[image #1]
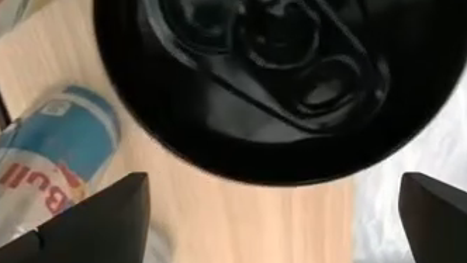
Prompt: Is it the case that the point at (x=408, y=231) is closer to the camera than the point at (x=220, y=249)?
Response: yes

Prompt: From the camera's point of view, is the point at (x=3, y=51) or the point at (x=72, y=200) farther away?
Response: I think the point at (x=3, y=51).

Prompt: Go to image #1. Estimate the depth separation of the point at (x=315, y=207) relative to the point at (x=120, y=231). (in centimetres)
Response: Estimated 17.5 centimeters.

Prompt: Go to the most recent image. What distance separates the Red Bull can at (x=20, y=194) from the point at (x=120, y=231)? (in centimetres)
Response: Somewhere around 11.3 centimeters.

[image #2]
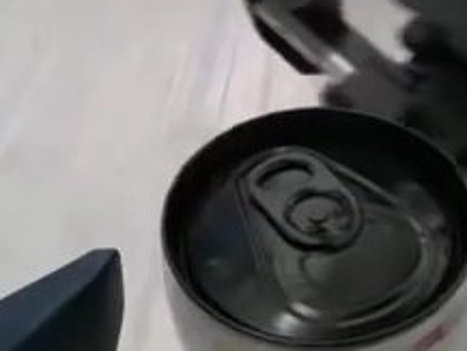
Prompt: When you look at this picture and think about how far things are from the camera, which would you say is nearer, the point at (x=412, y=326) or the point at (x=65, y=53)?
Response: The point at (x=412, y=326).

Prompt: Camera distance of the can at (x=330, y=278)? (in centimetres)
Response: 11.5 centimeters, roughly.

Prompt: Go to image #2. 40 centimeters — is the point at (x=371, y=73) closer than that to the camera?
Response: yes

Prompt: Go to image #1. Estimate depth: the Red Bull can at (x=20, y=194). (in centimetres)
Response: Estimated at 18.0 centimeters.

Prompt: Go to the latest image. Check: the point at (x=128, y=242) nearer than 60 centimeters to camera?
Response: yes

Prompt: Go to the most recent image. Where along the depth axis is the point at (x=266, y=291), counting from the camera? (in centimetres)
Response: 11.6 centimeters.

